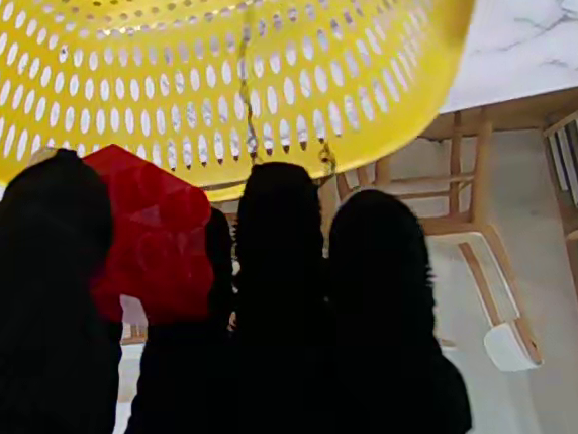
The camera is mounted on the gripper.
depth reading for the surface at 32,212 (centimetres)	7.7
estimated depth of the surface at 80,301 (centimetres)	7.2
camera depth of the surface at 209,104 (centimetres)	22.9
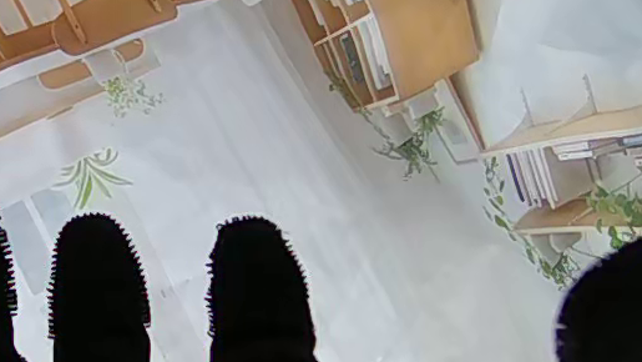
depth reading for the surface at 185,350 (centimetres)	74.1
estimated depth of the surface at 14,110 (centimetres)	66.7
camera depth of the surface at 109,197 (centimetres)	71.1
